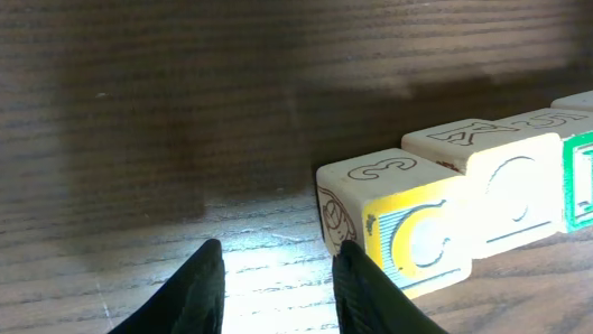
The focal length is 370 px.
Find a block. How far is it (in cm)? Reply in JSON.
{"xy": [390, 195], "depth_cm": 8.8}
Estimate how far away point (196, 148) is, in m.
0.11
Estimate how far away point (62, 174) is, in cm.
10.1
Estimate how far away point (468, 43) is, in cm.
12.1
